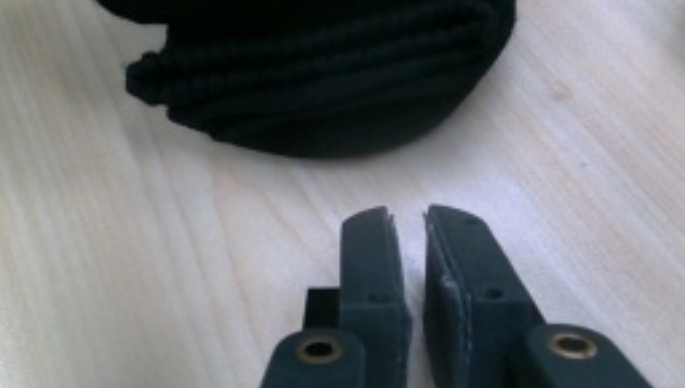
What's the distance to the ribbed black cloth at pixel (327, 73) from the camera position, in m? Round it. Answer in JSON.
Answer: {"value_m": 0.13}
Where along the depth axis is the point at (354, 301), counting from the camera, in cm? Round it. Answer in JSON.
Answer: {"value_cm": 7}
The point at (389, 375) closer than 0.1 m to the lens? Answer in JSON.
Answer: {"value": true}
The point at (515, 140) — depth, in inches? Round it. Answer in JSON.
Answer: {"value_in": 5}
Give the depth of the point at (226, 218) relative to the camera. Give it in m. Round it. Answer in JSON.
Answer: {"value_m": 0.13}
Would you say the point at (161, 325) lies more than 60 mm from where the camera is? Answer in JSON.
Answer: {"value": true}
